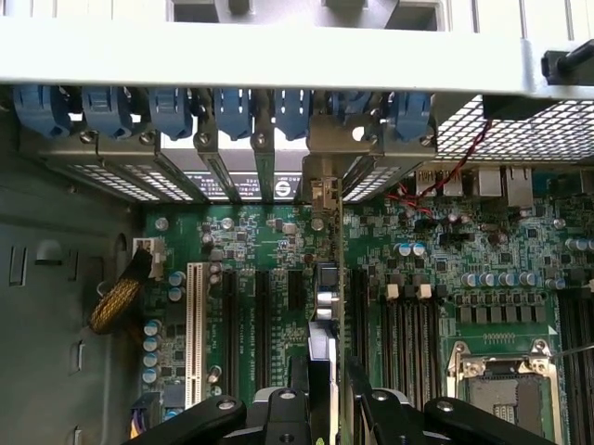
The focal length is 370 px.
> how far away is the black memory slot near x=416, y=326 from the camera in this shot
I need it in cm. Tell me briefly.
23.7 centimeters or so.
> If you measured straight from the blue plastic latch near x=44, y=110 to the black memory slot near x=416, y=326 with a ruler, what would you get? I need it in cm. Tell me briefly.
About 22.5 centimeters apart.
